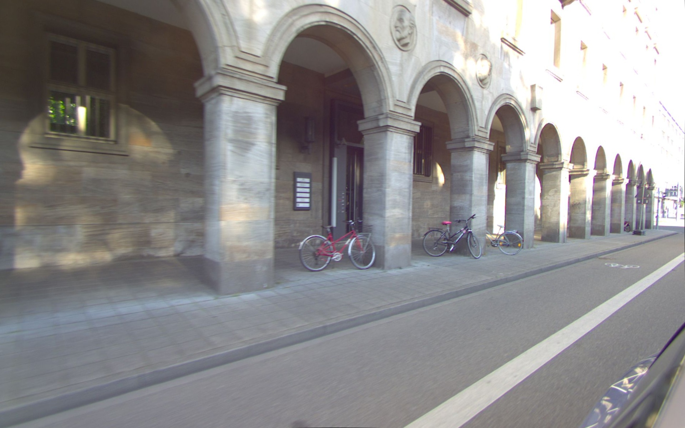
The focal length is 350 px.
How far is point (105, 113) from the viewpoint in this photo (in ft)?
23.1

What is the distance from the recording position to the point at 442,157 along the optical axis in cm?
1495

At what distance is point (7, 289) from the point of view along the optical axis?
16.5ft

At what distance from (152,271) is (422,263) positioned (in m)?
5.64

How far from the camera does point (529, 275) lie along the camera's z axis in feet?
26.6

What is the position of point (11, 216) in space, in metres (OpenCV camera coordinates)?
(-5.80, 0.11, 6.29)

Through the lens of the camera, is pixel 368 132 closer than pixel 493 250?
Yes

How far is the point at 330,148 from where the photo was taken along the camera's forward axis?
11.0 m

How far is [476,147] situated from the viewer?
32.7 ft

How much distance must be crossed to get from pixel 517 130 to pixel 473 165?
147 inches

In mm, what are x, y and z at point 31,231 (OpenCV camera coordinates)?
(-5569, 371, 6433)

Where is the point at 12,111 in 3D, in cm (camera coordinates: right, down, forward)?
(-573, -166, 624)

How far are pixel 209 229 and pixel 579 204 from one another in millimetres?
18210

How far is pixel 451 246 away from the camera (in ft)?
31.8

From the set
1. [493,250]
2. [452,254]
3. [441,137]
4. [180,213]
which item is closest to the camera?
[180,213]

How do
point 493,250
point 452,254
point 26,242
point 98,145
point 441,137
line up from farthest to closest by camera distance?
point 441,137
point 493,250
point 452,254
point 98,145
point 26,242

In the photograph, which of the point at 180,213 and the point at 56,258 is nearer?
the point at 56,258

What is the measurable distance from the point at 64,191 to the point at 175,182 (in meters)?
2.01

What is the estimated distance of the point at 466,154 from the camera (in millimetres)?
10092

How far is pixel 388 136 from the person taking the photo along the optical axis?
7.57 meters

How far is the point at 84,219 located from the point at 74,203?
1.16ft

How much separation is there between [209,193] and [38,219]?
3681 millimetres

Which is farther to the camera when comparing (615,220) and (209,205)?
(615,220)
